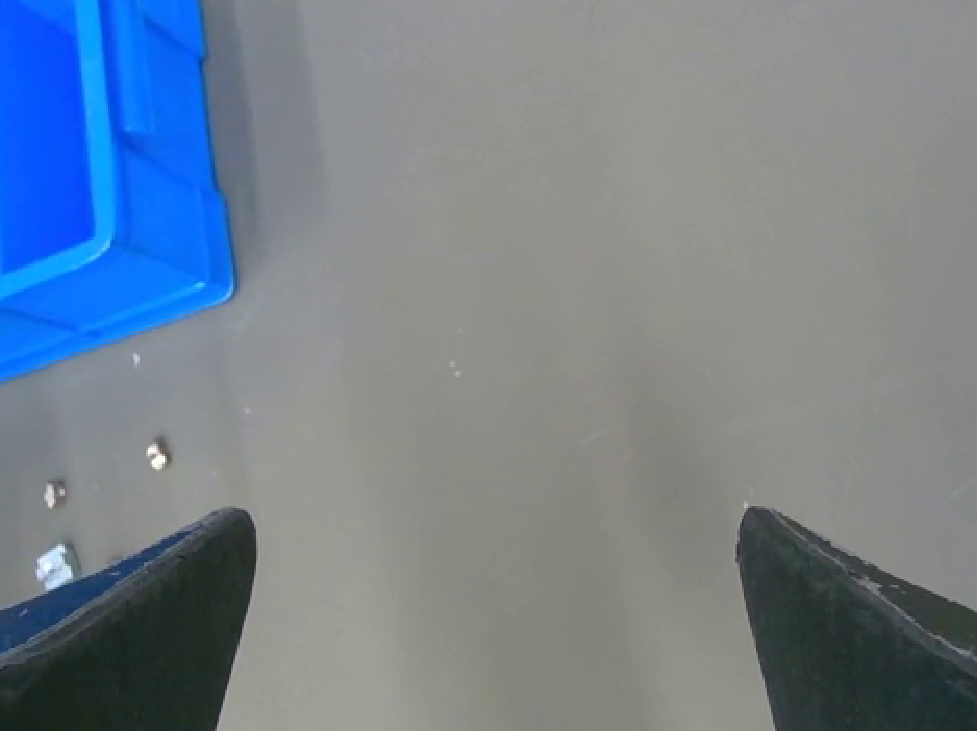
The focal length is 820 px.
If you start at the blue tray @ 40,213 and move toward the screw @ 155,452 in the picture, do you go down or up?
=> Down.
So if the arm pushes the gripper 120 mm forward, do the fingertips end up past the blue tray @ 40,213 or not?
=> No.
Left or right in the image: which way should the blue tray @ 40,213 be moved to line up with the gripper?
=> Right.
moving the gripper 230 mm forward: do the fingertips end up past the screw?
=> Yes.
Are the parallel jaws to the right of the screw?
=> Yes.
